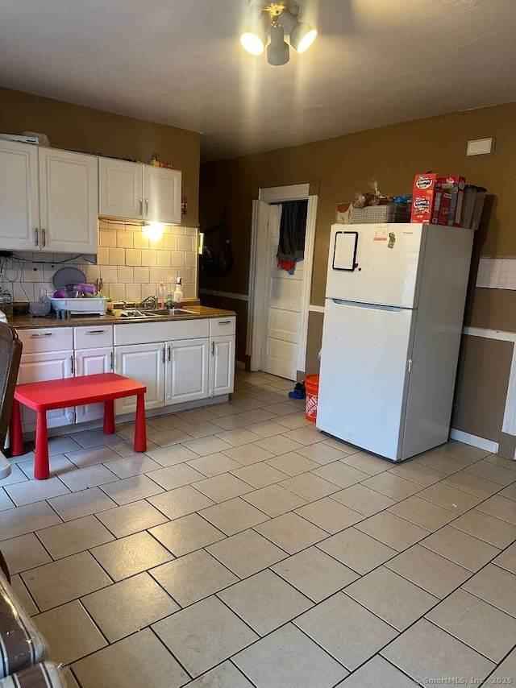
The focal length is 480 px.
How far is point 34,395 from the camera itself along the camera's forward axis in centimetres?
293

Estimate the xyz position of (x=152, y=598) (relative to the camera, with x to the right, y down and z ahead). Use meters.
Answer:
(-0.42, 1.02, 1.92)

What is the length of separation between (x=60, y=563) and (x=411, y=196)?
3.01 metres

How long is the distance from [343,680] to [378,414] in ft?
6.28

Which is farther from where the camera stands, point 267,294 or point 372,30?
point 267,294

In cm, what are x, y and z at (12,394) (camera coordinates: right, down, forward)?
(-81, 17, 158)

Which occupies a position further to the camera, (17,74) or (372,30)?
(17,74)

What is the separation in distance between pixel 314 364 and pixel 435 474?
6.33ft

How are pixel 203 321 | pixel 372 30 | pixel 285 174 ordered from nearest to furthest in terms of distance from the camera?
pixel 372 30 < pixel 203 321 < pixel 285 174

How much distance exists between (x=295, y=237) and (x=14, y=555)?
12.7ft

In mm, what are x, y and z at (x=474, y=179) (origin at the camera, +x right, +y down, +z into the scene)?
(1580, -1203, 3512)

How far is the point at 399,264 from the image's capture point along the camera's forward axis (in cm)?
310

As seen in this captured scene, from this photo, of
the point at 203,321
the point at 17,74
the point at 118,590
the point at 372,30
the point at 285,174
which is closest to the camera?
the point at 118,590

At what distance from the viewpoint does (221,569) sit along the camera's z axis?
2.12m

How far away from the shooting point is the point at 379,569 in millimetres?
2166

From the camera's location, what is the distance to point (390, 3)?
6.91 ft

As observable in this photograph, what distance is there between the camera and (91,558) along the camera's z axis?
7.00 ft

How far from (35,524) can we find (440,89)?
3.48 meters

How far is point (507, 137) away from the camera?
3311 mm

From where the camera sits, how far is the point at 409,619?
74.0 inches

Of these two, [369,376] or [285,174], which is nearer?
[369,376]

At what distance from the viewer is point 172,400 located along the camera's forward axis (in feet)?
13.0

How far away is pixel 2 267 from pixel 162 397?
1537 mm
